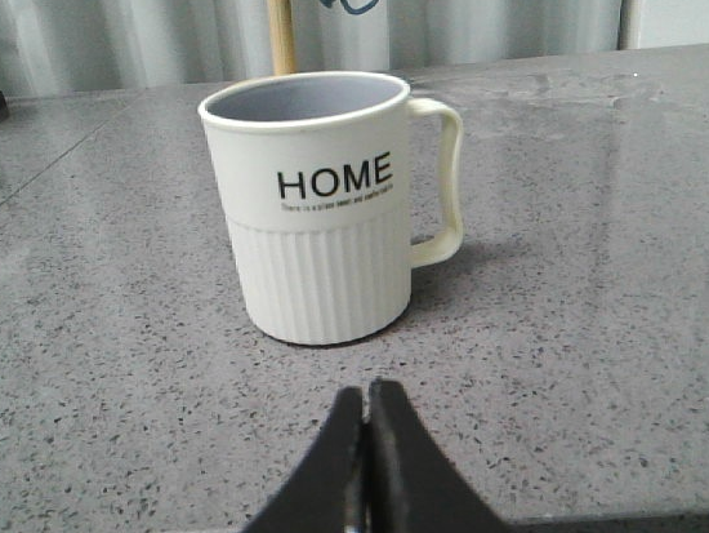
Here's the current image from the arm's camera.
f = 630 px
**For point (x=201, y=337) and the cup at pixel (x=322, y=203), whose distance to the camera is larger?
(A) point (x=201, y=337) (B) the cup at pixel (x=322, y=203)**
(A) point (x=201, y=337)

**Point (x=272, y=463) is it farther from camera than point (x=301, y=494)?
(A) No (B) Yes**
(B) Yes

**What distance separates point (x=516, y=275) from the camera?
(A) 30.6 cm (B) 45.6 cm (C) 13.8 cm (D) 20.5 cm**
(A) 30.6 cm

